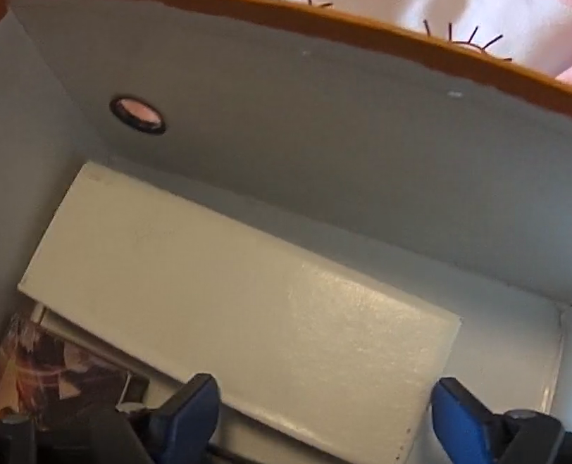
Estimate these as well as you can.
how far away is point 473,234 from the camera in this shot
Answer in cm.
16.9 cm
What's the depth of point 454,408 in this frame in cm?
11.1 cm
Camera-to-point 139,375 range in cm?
17.3 cm
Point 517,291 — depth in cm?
19.2 cm
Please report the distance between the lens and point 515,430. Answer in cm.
8.6 cm
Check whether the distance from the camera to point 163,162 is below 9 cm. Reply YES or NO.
NO
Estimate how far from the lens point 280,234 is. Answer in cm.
20.7 cm
